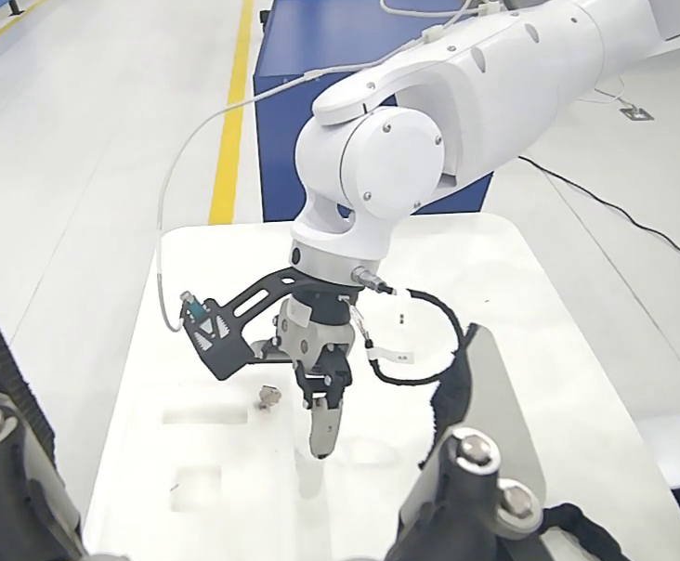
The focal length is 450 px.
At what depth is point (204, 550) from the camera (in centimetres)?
37.4

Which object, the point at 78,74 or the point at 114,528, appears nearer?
the point at 114,528

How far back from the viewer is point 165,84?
2632 millimetres

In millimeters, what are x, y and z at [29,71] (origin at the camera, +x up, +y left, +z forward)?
(1553, 2216, 2841)

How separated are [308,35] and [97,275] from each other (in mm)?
1105

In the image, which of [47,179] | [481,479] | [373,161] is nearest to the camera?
[481,479]

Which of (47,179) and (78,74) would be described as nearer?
(47,179)

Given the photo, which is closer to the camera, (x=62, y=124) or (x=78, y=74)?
(x=62, y=124)

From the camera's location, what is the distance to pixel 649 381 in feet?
4.47

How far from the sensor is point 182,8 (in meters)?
3.71

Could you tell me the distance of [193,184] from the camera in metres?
1.90

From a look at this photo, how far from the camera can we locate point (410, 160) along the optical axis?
0.32 meters

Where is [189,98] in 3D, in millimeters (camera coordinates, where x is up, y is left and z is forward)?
(1058, 852, 2489)

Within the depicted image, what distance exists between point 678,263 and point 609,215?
0.28 metres

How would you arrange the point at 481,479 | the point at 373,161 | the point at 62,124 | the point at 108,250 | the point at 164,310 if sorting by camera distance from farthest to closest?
the point at 62,124 > the point at 108,250 > the point at 164,310 > the point at 373,161 > the point at 481,479

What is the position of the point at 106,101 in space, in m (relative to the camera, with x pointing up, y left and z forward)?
(1.086, 1.373, 2.459)

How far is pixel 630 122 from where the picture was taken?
242.3 centimetres

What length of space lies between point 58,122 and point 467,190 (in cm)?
243.6

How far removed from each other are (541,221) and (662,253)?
0.40 m

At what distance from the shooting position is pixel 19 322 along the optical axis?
1.29m

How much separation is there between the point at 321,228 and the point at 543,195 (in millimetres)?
1823

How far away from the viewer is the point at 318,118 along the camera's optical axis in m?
0.34

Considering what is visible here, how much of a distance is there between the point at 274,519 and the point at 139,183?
1804mm
